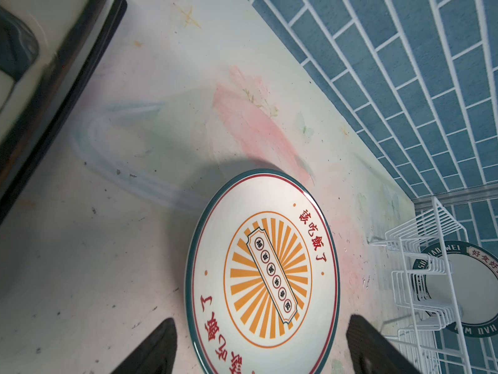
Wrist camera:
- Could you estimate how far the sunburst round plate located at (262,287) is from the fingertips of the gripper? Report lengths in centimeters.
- about 12.0 centimeters
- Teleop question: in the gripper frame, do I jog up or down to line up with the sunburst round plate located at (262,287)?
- down
